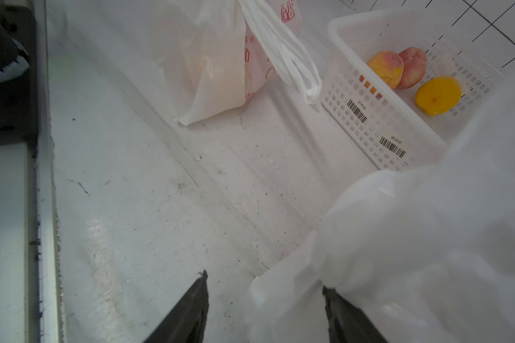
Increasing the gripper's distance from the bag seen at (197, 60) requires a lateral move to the right.
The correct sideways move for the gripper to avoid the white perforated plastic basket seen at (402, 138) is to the left.
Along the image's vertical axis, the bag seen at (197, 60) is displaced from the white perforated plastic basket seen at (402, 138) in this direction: up.
